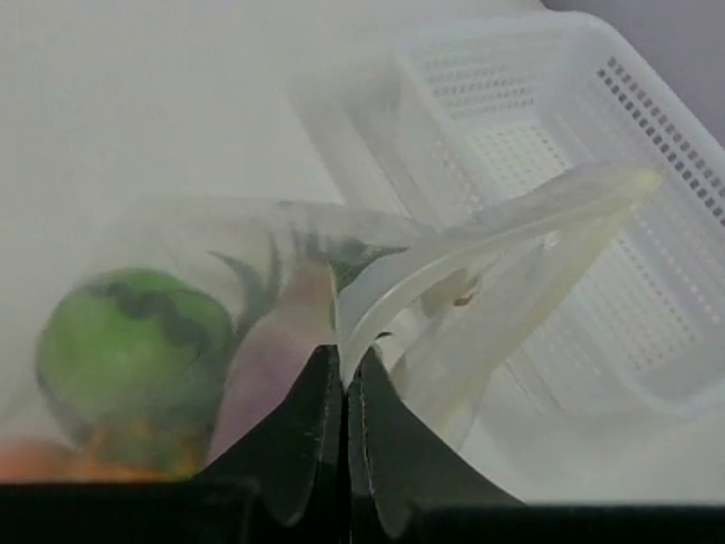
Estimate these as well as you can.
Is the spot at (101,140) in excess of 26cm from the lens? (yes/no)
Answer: yes
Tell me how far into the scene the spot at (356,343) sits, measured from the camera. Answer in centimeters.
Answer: approximately 14.0cm
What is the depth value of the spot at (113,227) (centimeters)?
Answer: approximately 47.6cm
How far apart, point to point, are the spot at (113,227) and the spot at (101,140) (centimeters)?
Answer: approximately 7.9cm
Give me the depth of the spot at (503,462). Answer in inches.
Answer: approximately 19.1in
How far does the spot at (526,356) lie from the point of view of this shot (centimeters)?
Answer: approximately 52.6cm
